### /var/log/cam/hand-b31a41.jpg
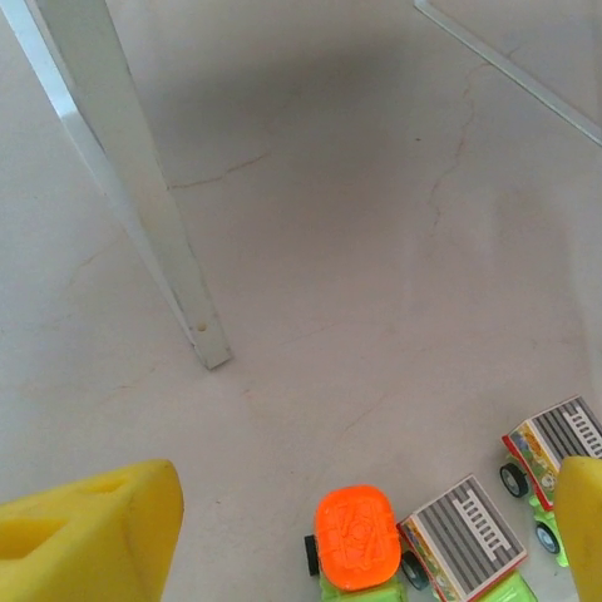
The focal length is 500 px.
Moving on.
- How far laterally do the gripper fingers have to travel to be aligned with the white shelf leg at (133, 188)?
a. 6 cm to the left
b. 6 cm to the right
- a
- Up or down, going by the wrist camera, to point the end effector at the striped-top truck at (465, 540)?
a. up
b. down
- b
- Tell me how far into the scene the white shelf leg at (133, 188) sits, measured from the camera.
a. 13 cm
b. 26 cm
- a
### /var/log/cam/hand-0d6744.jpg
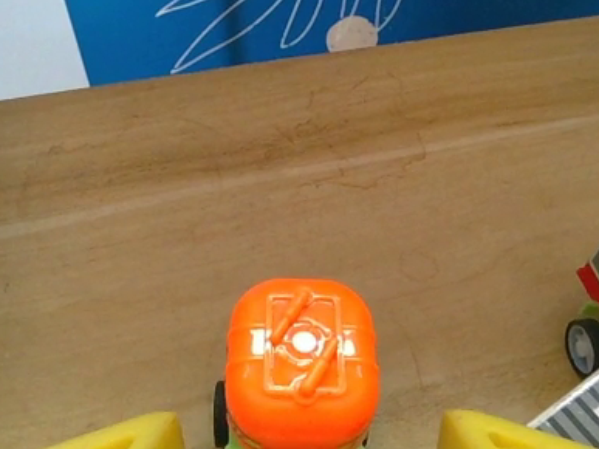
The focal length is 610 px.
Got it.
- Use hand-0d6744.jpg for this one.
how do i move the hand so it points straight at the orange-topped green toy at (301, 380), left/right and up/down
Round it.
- 0 cm to the left / 1 cm up.
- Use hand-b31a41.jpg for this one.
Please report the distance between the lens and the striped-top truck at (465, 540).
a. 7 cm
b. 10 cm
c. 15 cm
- c
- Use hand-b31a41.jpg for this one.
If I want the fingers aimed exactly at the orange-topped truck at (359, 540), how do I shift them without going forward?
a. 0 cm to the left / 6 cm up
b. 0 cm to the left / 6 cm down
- b
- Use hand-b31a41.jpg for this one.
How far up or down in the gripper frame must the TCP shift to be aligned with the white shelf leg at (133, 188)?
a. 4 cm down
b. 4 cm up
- b
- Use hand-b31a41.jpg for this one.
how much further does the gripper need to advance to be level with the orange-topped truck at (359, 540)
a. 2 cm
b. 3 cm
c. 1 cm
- b
